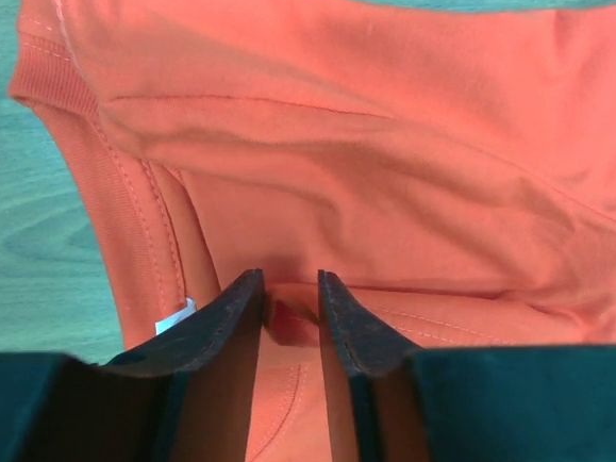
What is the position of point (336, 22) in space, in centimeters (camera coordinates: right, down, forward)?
(1.0, -7.0, 14.0)

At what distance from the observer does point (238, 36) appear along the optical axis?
12.9 centimetres

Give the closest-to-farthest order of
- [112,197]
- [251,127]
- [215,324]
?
1. [215,324]
2. [251,127]
3. [112,197]

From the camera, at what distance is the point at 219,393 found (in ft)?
0.253

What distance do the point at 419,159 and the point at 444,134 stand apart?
0.012 metres

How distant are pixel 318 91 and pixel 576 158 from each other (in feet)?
0.364

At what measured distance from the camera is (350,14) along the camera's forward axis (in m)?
0.140

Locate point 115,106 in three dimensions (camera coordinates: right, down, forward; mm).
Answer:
(-51, -33, 110)

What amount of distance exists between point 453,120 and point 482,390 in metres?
0.133

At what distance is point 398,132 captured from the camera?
0.133 meters

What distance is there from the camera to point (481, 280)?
0.172 m

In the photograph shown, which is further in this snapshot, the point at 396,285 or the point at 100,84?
the point at 396,285

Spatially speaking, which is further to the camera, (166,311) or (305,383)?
(305,383)

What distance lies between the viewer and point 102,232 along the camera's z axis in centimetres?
15.6

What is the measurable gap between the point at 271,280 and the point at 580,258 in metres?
0.125

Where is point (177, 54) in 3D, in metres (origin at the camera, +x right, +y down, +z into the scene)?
(-0.036, -0.048, 0.113)

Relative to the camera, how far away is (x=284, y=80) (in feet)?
0.396

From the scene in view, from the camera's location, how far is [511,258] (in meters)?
0.166

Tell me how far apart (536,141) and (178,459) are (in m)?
0.160

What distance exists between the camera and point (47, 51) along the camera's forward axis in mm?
131

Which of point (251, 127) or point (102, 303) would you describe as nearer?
point (251, 127)

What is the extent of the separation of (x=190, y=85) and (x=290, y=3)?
0.050 m

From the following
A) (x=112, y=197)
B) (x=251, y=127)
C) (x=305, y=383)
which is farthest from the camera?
(x=305, y=383)
